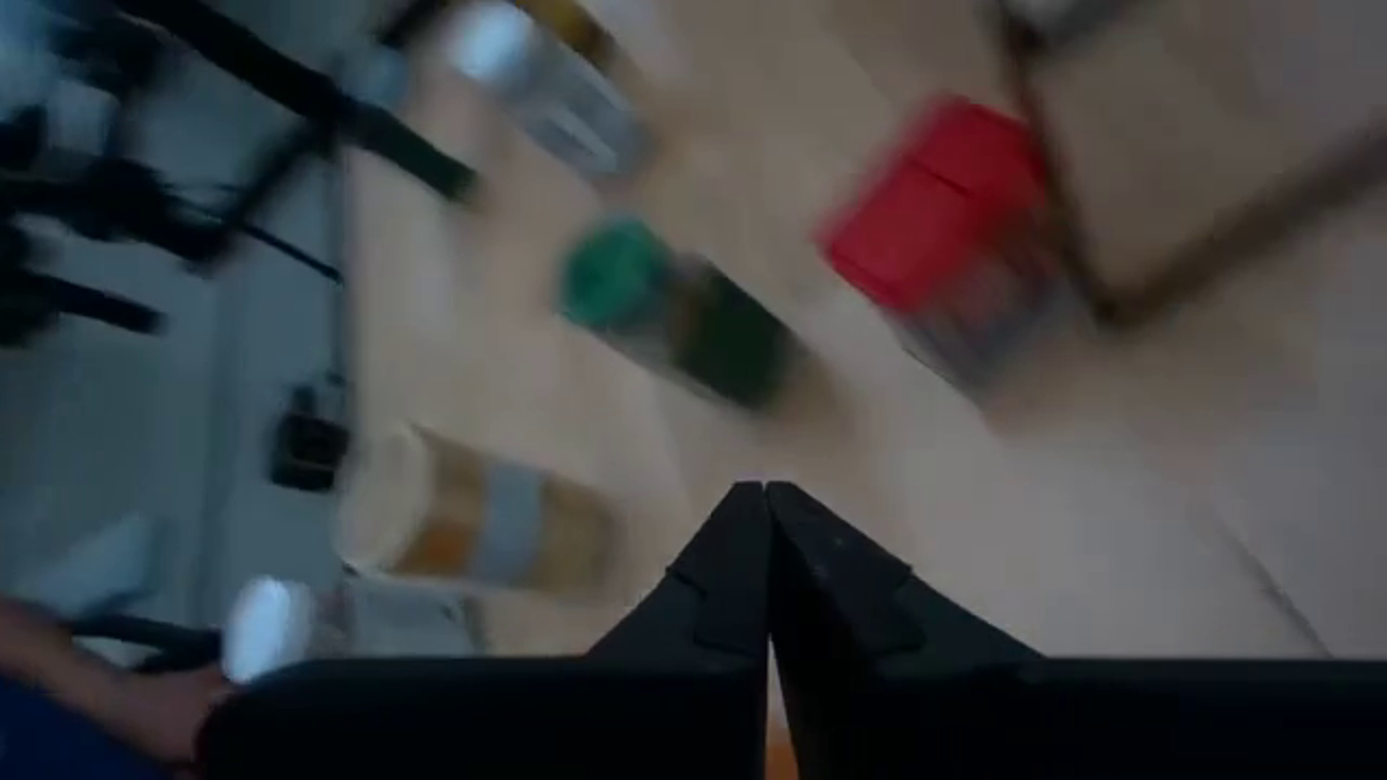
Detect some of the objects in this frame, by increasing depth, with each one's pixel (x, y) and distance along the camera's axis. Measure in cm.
red-lidded container: [948, 237]; 20.3 cm
dark metal frame: [1359, 165]; 22.0 cm
green-capped spice jar: [675, 315]; 25.2 cm
dark metal frame: [321, 107]; 73.6 cm

